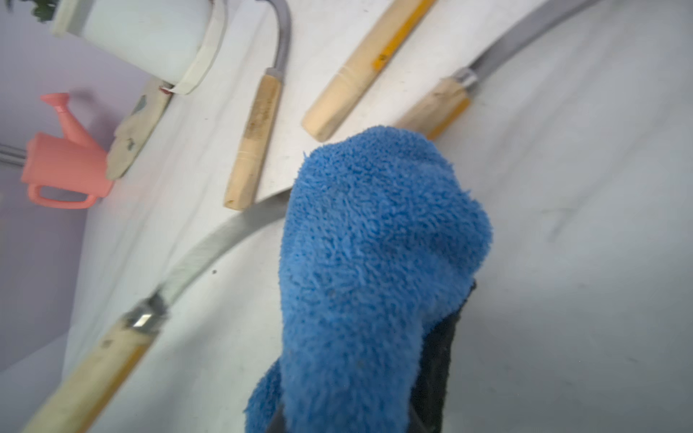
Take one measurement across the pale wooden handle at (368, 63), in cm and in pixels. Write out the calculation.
Actual size ≈ 2.3 cm
Opposite edges: (353, 52), (379, 72)
Size in the image = √((379 − 353)² + (72 − 52)²) = 33 px
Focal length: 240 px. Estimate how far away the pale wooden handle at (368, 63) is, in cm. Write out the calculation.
Depth = focal length × actual size ÷ size in the image = 240 × 2.3 ÷ 33 = 16.7 cm
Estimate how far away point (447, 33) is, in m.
0.160
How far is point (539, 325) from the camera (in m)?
0.107
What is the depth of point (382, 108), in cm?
17.7
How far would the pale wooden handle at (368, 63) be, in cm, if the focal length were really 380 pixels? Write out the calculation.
Depth = focal length × actual size ÷ size in the image = 380 × 2.3 ÷ 33 = 26.5 cm
